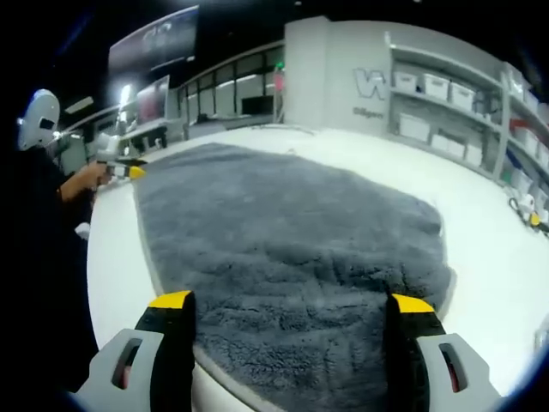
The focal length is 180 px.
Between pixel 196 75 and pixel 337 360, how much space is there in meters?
6.63

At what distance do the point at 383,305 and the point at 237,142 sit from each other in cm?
64.3

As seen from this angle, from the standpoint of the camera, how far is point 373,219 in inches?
7.07

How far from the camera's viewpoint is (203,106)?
4686mm

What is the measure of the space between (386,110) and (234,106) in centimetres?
379.3

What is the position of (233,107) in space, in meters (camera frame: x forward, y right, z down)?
(4.154, -1.388, -2.849)

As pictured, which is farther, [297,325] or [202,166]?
[202,166]

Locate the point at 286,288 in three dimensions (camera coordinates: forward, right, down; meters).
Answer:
(0.114, 0.000, 0.050)

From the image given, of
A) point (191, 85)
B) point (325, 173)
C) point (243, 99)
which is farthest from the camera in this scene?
point (191, 85)

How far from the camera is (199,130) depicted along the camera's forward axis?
2431 millimetres

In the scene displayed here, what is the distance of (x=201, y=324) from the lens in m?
0.09

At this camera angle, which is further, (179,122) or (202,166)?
(179,122)

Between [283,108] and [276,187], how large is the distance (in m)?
2.91

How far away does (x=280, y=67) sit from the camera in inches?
117.05

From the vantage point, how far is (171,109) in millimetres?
4387

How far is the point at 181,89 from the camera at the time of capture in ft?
14.27

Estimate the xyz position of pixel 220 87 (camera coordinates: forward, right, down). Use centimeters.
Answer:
(404.2, -187.3, -362.8)

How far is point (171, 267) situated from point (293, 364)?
0.405 feet

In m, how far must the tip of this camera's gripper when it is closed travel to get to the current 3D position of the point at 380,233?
0.09

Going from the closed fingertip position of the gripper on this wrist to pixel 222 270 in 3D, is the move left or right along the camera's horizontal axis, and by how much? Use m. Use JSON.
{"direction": "left", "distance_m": 0.057}

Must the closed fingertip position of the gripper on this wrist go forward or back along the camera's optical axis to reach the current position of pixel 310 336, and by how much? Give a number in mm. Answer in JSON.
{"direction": "back", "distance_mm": 42}

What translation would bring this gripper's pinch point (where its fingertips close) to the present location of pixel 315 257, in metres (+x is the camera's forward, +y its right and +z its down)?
(0.008, 0.011, -0.022)

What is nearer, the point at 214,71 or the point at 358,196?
the point at 358,196

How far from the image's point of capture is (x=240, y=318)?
0.10 meters

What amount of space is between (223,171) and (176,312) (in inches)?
11.24

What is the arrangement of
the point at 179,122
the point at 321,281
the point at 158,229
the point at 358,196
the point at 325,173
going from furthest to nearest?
1. the point at 179,122
2. the point at 325,173
3. the point at 358,196
4. the point at 158,229
5. the point at 321,281

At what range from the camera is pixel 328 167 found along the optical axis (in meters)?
0.32
